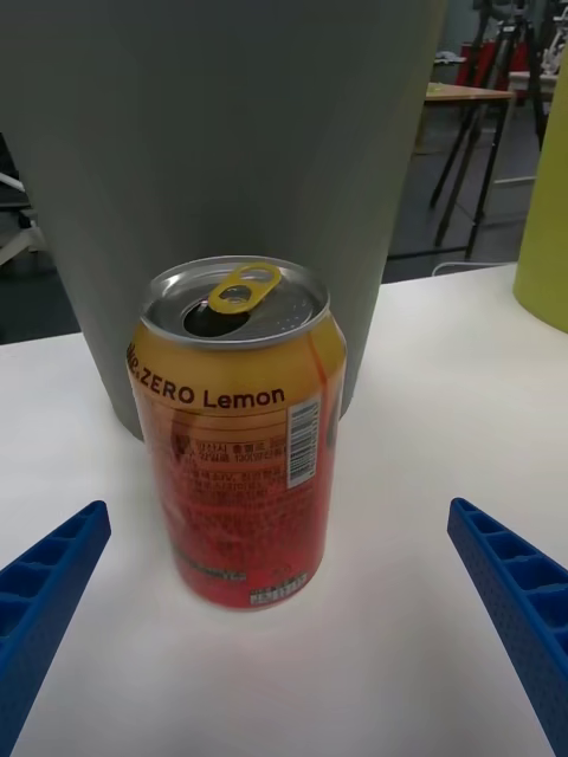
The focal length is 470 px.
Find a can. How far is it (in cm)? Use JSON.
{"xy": [237, 395], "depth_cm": 11.7}
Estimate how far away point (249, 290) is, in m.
0.137
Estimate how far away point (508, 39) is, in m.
2.515
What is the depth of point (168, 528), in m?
0.170
